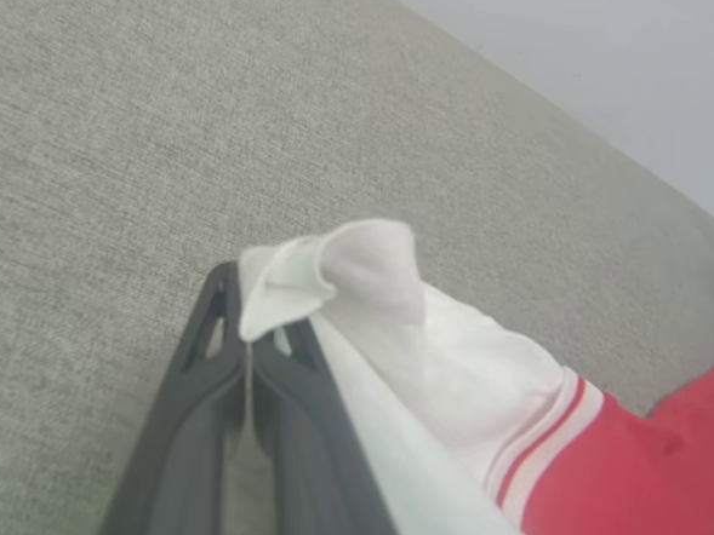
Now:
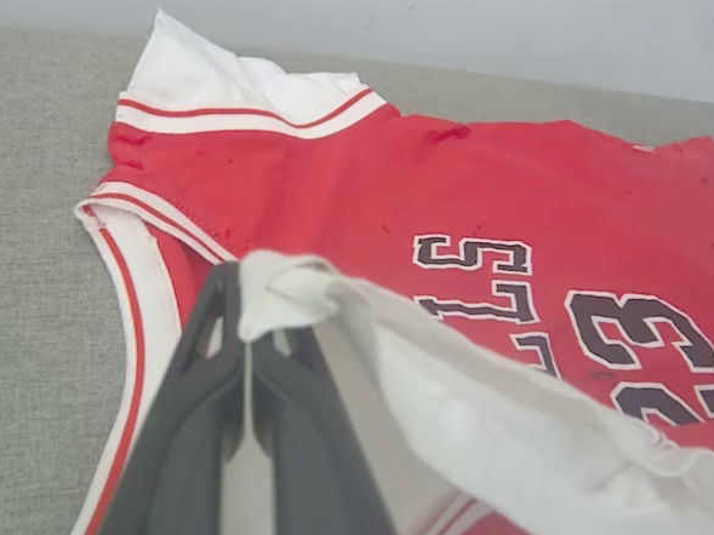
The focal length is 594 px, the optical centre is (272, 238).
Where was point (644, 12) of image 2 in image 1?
out of view
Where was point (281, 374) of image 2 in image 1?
on the gripper
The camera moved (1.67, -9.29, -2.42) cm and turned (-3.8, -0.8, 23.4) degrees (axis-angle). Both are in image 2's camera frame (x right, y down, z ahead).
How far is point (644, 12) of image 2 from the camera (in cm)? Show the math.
In image 1: out of view, so can't triangulate
Depth: about 68.9 cm
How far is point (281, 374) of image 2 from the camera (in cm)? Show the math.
In image 1: it moves with the camera, so can't triangulate
Depth: about 8.0 cm
